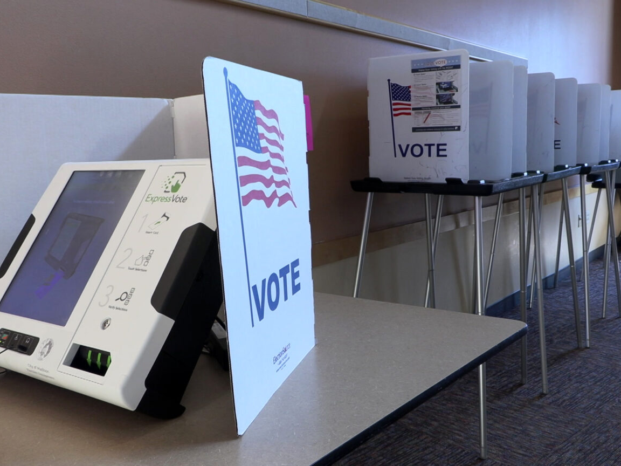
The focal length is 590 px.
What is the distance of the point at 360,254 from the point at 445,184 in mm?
431

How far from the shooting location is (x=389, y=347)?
37.4 inches

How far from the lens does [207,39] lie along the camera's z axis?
1.78m

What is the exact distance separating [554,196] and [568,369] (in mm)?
1794

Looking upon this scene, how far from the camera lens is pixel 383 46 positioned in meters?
2.49

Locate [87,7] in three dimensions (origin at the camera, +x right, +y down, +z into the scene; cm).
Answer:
(-55, -55, 148)

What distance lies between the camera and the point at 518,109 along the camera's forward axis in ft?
7.13

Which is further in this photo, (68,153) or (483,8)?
(483,8)

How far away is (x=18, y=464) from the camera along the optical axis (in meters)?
0.65

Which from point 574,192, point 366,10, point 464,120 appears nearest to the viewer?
point 464,120

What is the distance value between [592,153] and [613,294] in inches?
53.8

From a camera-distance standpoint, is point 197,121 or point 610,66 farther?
point 610,66

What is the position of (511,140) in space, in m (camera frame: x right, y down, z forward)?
(0.72, -0.33, 2.07)

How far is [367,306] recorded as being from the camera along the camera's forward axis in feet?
3.94

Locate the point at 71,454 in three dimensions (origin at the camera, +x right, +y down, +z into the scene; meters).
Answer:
(-0.26, 0.24, 0.66)

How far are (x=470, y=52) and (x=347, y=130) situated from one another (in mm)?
1055

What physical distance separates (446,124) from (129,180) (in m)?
1.34

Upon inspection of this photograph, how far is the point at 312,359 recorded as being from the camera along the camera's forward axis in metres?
0.90

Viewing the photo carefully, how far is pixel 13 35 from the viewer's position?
136 centimetres

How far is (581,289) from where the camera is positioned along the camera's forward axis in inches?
153

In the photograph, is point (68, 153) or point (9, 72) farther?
point (9, 72)

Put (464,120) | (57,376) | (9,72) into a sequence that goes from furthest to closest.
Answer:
1. (464,120)
2. (9,72)
3. (57,376)

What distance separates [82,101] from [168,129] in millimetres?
178
